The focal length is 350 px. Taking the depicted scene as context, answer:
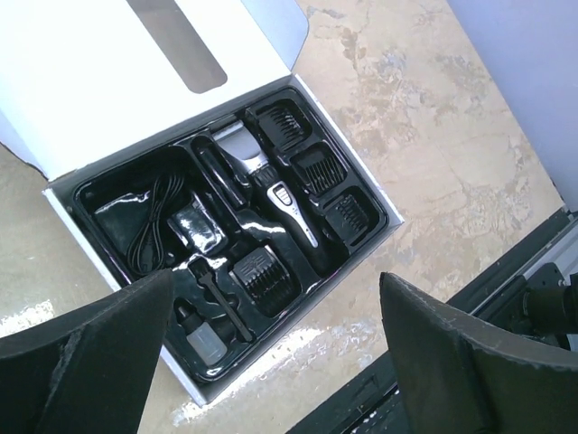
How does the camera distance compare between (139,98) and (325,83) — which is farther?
(325,83)

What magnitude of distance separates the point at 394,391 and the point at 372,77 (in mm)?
429

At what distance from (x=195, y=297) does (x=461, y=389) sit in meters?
0.248

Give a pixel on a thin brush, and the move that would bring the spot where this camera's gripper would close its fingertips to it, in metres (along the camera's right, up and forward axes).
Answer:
[221,303], offset (-0.054, -0.046, 0.151)

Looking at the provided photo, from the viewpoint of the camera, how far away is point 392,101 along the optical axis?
20.78 inches

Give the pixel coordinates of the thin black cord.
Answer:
(149, 227)

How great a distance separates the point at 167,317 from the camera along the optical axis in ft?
0.461

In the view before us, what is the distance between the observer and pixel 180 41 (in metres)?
0.342

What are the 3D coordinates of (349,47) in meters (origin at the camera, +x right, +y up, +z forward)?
(0.081, 0.258, 0.523)

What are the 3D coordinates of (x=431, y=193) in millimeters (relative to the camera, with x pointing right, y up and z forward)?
(197, 39, 507)

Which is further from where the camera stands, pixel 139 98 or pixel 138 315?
pixel 139 98

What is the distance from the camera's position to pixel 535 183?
61.7 cm

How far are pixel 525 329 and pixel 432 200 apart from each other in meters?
0.221

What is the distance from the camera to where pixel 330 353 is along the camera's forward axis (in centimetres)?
38.0

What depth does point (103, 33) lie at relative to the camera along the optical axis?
1.021 ft

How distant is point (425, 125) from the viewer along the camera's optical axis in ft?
1.780

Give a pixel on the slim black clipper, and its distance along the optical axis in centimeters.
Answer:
(272,185), 35.1 centimeters

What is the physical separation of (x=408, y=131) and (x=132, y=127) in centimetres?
38.6

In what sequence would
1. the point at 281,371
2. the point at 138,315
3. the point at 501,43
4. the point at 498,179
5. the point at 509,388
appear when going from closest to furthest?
the point at 509,388 → the point at 138,315 → the point at 281,371 → the point at 498,179 → the point at 501,43

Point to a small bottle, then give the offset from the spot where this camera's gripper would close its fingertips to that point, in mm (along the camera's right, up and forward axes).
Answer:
(203, 335), offset (-66, -70, 137)

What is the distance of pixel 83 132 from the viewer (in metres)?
0.280
